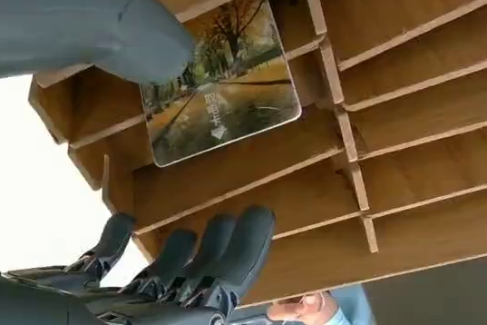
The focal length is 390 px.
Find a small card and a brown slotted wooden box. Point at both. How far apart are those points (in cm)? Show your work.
Small card: at (230, 98), depth ≈ 13.9 cm
Brown slotted wooden box: at (414, 178), depth ≈ 16.6 cm
Difference in the image plane ≈ 8.5 cm
Depth difference = 16.6 - 13.9 = 2.7 cm
Straight-line distance = √(difference in the image plane² + depth difference²) = √(8.5² + 2.7²) = 8.9 cm
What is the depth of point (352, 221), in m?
0.20
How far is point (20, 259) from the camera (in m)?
0.45
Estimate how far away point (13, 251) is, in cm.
43.2
